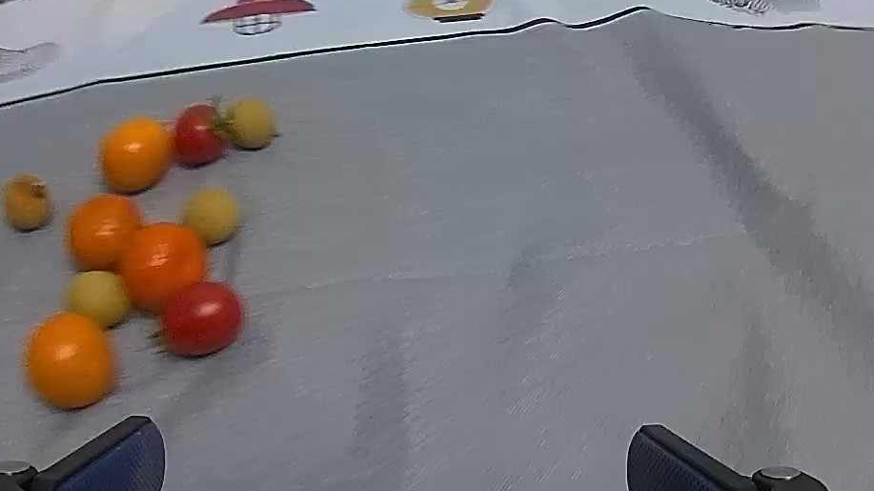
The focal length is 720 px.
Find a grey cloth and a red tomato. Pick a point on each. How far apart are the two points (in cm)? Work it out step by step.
Grey cloth: at (841, 255), depth ≈ 29.5 cm
Red tomato: at (200, 319), depth ≈ 27.3 cm
Gap in the image plane ≈ 29.2 cm
Depth gap = 29.5 - 27.3 = 2.2 cm
Distance = √(gap in the image plane² + depth gap²) = √(29.2² + 2.2²) = 29.3 cm
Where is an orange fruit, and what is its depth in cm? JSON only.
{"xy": [68, 362], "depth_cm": 25.3}
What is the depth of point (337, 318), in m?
0.292
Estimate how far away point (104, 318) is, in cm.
28.9
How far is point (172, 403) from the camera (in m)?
0.265
